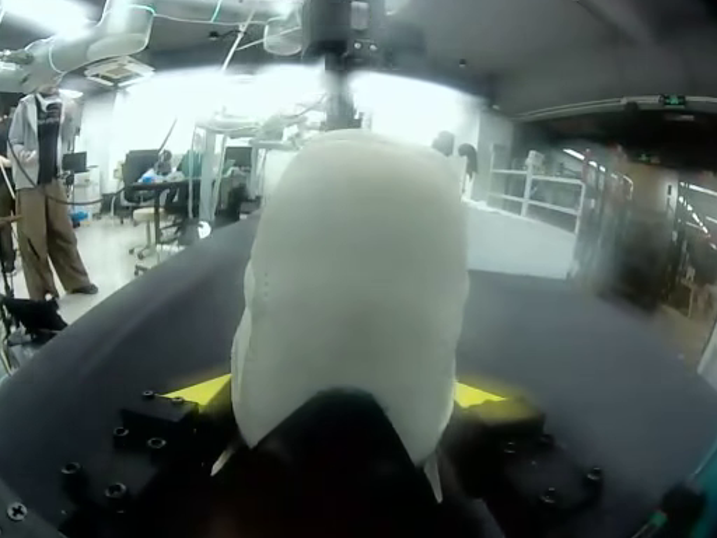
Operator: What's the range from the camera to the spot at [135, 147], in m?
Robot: 3.598 m
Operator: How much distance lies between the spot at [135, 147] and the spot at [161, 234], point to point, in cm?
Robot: 339.5 cm
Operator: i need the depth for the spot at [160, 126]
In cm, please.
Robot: 359.1 cm
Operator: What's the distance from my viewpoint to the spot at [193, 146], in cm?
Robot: 180.5 cm
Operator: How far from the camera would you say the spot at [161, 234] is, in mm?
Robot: 1815 mm
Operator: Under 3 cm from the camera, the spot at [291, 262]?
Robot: No
